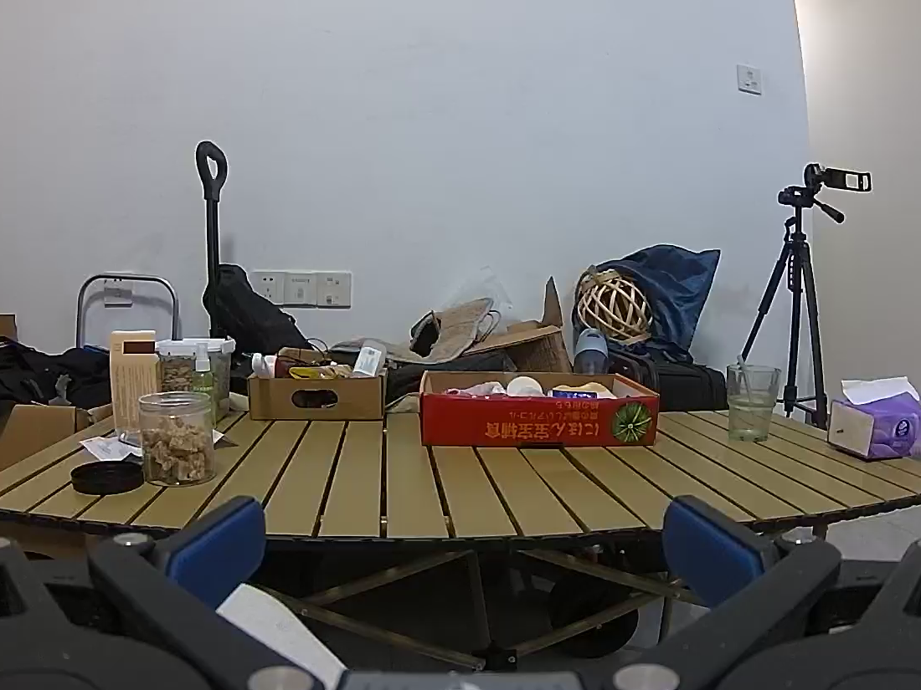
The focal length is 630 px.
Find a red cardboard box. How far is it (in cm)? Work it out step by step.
Pixel: (628, 418)
Endpoints: (420, 408), (658, 410)
Apparent size = sqrt((658 - 420)**2 + (410 - 408)**2) = 238 px
True size ~ 32.5 cm
Distance from the camera = focal length * true size / apparent size = 630 * 32.5 / 238 = 86.0 cm
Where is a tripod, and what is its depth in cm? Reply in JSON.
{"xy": [795, 255], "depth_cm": 141.4}
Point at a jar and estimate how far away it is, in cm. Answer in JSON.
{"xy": [177, 421], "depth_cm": 61.9}
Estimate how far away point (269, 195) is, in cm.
151.9
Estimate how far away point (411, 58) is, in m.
1.535
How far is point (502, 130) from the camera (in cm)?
158.4
